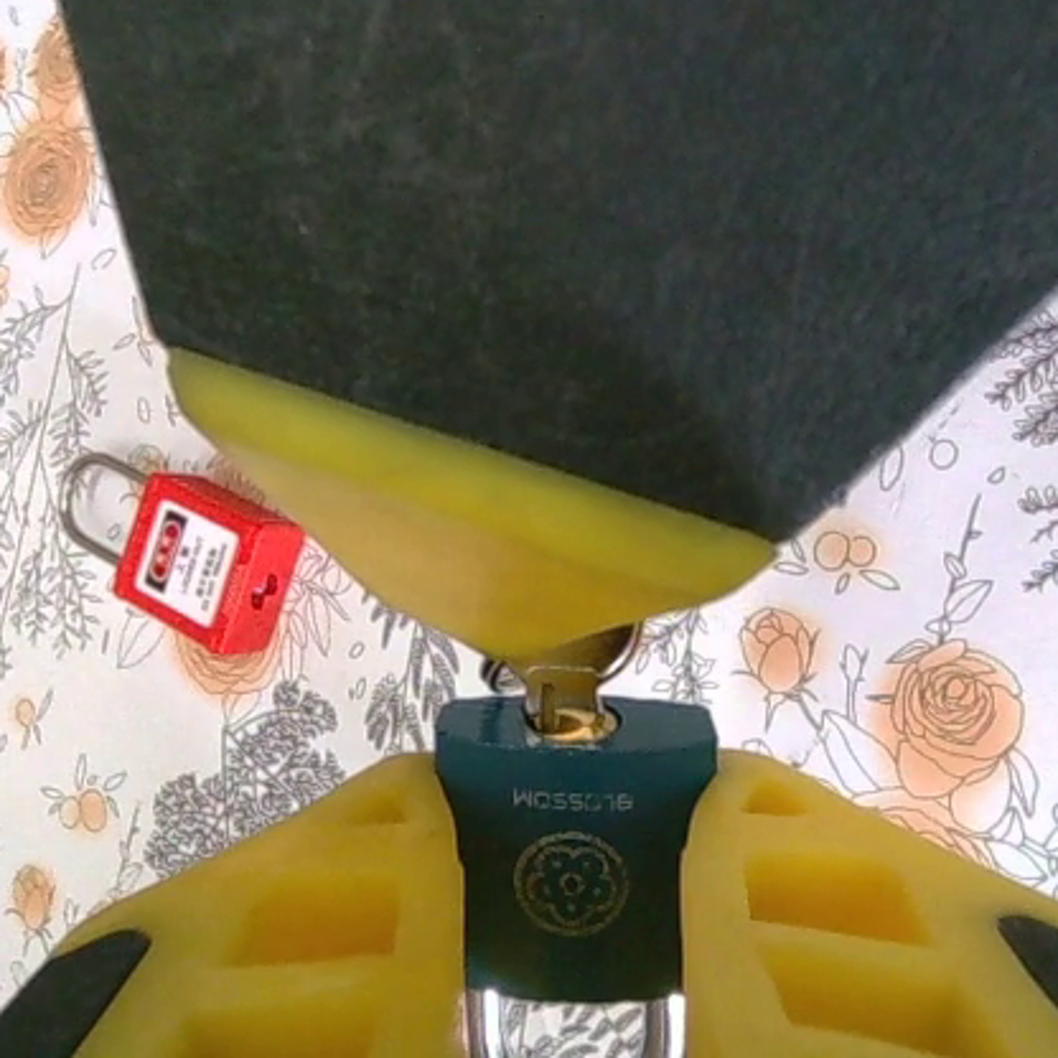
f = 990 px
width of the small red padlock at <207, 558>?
4.1 cm
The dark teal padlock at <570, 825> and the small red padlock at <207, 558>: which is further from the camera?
the small red padlock
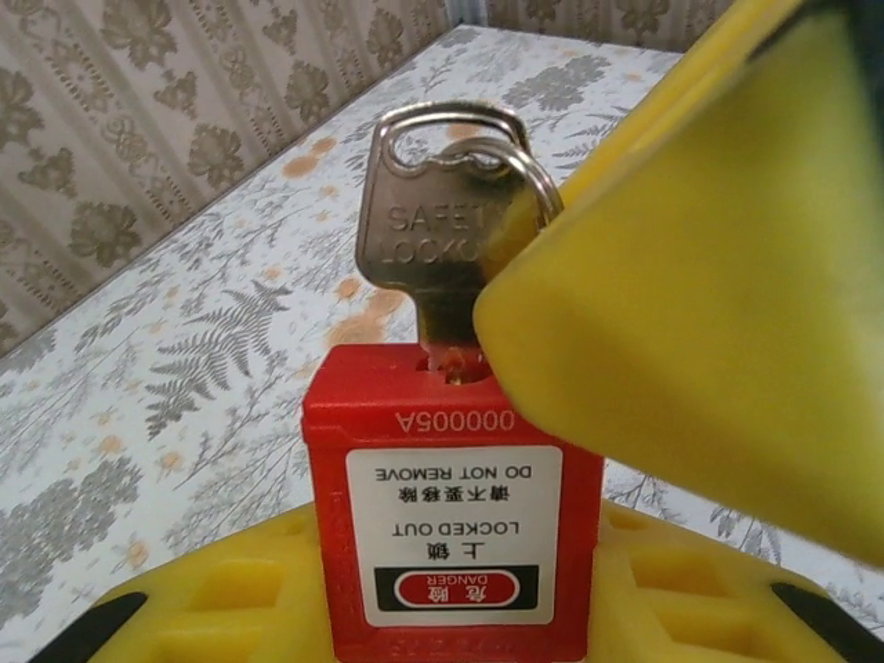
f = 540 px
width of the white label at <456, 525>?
2.6 cm
